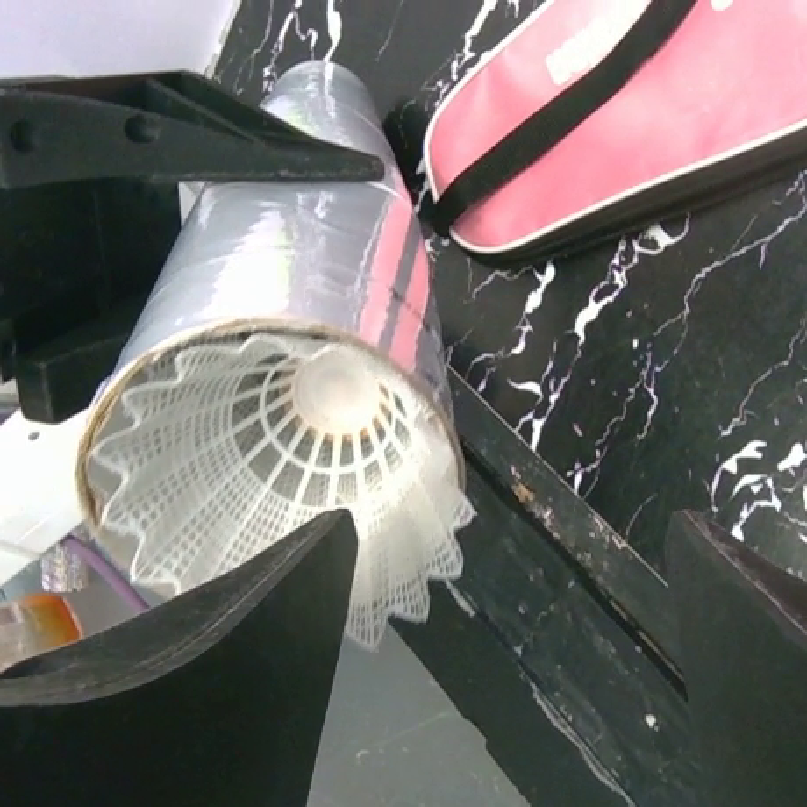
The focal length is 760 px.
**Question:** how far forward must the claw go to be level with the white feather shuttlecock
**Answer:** 2.4 cm

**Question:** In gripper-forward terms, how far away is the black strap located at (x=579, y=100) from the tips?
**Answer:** 28.2 cm

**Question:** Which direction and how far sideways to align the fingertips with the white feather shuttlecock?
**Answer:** 5.1 cm to the left

